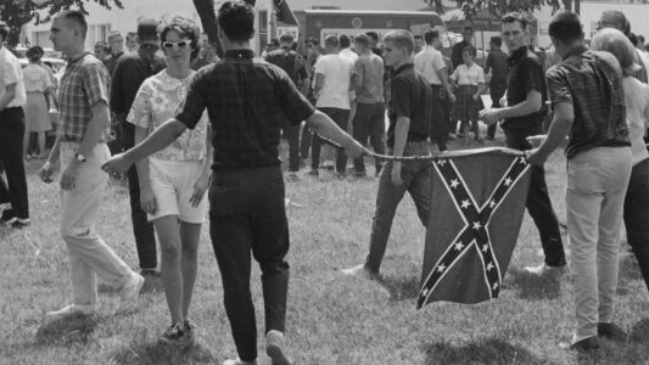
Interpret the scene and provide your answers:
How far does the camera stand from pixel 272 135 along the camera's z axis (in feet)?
18.3

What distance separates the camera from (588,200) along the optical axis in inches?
243

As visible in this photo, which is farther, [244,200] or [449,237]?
[449,237]

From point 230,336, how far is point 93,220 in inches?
49.1

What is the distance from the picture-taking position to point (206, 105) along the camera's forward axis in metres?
5.50

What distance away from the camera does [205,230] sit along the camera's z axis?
35.2 feet

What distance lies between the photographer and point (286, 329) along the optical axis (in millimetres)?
6844

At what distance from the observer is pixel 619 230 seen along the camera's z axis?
6.39 metres

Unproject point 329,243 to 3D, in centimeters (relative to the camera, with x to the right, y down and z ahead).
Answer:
(4, 56, 986)

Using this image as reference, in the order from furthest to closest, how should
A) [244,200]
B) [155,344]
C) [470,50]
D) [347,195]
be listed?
[470,50] > [347,195] > [155,344] > [244,200]

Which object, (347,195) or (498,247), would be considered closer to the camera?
(498,247)

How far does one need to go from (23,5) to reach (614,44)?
17.1 metres

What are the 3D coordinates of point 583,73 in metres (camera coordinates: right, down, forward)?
(1.43, -0.60, 5.99)

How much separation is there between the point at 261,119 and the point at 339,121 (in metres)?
9.90

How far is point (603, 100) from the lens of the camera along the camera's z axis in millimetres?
6048

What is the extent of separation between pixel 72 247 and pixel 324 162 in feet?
29.4

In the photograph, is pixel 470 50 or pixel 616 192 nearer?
pixel 616 192

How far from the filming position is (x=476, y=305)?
285 inches

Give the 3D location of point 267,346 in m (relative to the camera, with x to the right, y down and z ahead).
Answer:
(-0.30, 0.87, 5.76)

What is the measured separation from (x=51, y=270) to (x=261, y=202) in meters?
3.91

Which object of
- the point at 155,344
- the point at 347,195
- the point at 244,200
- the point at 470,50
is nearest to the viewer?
the point at 244,200

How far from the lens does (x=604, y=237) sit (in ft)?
21.0

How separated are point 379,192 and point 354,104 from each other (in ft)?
24.7
